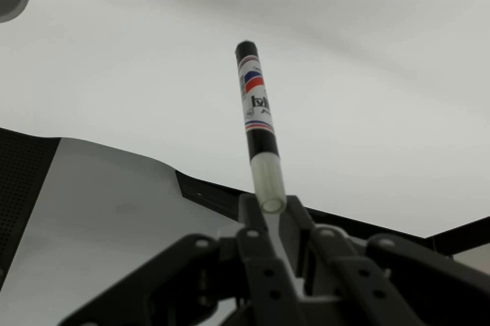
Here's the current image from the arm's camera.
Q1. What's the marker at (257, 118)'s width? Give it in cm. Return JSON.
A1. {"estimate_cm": 1.4}

